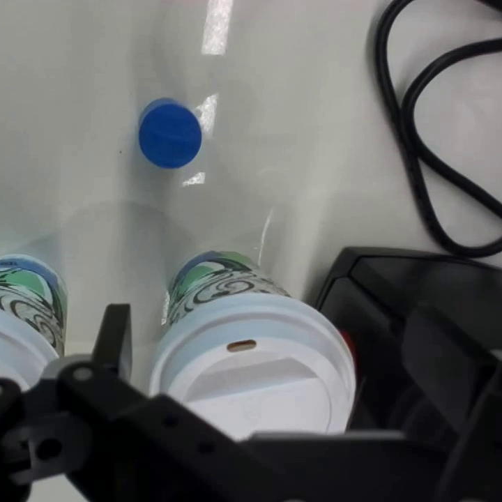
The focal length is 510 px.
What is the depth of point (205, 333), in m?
0.204
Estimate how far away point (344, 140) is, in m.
0.302
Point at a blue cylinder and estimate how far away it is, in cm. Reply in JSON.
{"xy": [170, 137], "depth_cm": 23.7}
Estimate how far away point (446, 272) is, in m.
0.288
